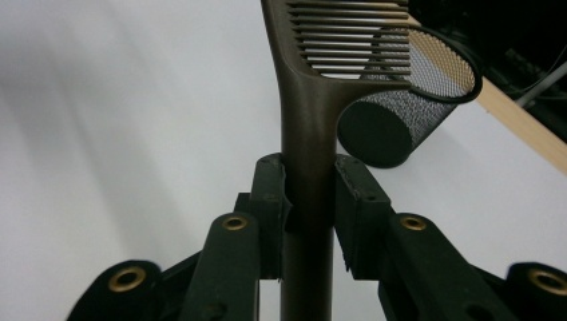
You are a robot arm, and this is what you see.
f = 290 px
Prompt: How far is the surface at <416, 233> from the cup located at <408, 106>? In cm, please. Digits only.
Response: 17.3

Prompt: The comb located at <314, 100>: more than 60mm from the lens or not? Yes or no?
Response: Yes

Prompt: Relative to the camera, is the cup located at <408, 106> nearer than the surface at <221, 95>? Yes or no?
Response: Yes

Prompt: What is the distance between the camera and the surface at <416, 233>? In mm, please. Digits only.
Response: 64

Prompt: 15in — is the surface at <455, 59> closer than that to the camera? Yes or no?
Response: Yes

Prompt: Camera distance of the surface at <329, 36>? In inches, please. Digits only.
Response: 3.1

